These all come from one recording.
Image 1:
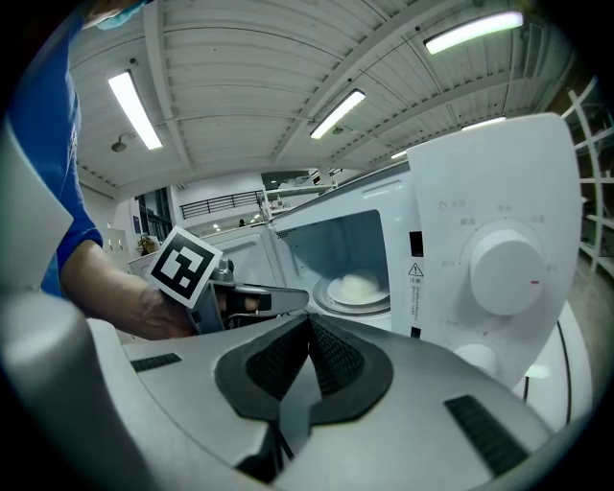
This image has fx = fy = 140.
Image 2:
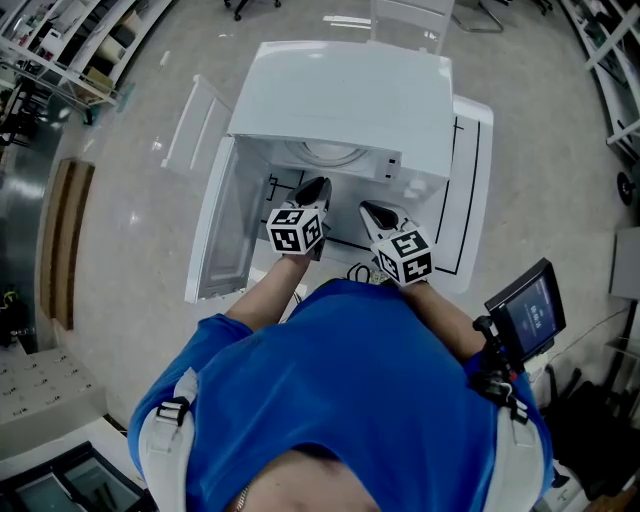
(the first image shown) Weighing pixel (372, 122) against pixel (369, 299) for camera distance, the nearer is pixel (369, 299).
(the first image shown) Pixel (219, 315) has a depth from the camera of 0.12 m.
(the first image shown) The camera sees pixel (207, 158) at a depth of 2.37 m.
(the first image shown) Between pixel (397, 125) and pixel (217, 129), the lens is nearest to pixel (217, 129).
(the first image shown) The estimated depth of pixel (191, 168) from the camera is 2.26 m.
